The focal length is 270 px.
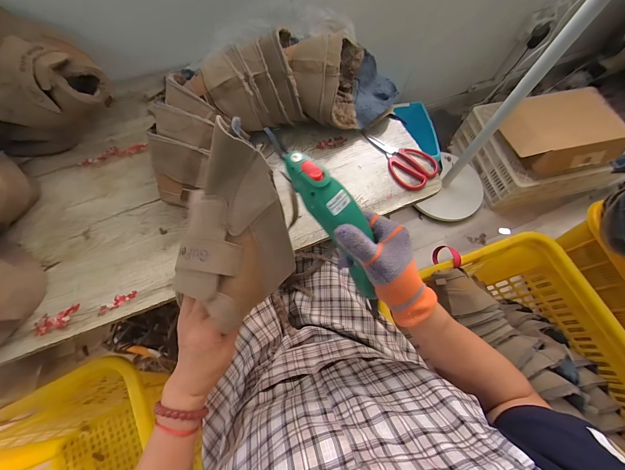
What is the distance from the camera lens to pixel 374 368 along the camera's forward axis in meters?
0.348

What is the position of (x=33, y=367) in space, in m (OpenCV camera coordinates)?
(-0.819, 0.389, 0.796)

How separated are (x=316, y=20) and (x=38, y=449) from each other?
4.565 ft

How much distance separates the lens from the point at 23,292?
447mm

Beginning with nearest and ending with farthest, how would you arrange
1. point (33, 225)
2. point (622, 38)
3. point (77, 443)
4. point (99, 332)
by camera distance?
1. point (33, 225)
2. point (77, 443)
3. point (99, 332)
4. point (622, 38)

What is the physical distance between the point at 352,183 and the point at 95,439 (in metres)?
1.095

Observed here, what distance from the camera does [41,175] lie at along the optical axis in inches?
23.23

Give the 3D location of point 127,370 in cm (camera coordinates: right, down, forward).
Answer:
(-38.7, 28.3, 56.7)

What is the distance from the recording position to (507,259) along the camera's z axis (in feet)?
2.652

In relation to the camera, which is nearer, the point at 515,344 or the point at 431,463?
the point at 431,463

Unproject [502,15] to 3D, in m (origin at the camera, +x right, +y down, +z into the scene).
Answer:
(0.817, -0.943, 1.167)

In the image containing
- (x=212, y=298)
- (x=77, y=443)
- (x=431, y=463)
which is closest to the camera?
(x=431, y=463)

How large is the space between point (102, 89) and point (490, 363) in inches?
30.80

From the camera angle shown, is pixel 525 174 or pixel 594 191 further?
pixel 594 191

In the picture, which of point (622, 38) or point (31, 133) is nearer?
point (31, 133)

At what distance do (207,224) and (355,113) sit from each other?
0.482 meters

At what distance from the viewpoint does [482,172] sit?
3.944 ft

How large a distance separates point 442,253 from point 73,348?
125.5 cm

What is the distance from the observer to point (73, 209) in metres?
0.563

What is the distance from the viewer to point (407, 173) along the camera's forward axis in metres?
0.610

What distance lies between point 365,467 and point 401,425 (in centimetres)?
5.8

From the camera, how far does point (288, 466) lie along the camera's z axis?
21.8cm

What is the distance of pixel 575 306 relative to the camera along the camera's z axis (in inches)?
27.54
